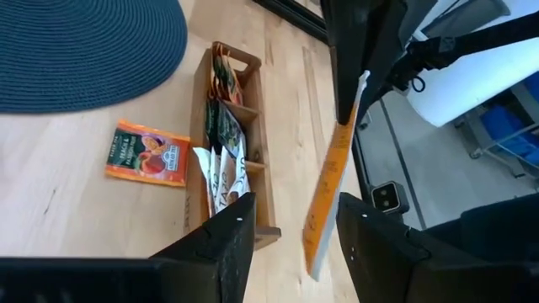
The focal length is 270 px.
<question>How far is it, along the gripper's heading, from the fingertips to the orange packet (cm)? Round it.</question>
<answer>17 cm</answer>
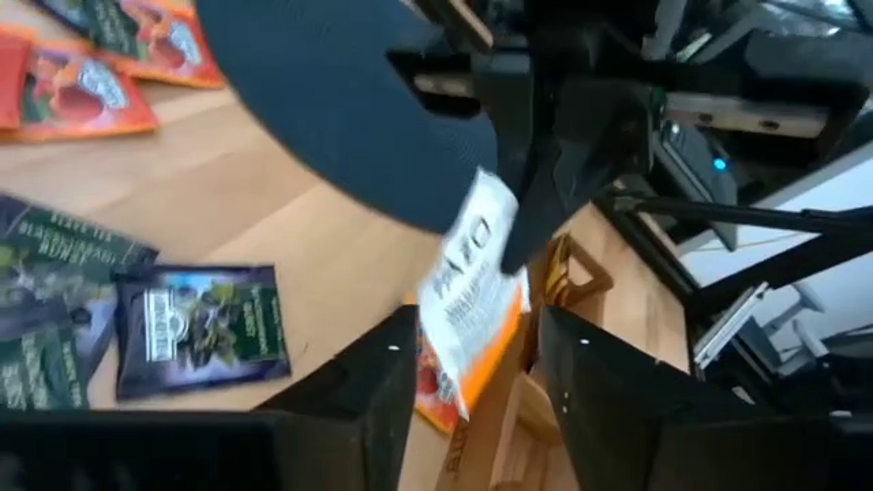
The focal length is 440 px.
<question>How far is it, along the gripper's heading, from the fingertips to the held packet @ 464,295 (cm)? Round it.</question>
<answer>4 cm</answer>
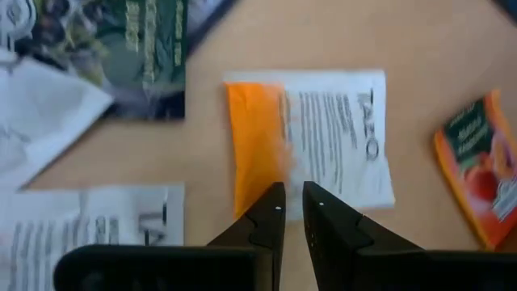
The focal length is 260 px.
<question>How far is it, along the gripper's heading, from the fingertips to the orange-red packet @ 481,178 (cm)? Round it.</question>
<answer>4 cm</answer>
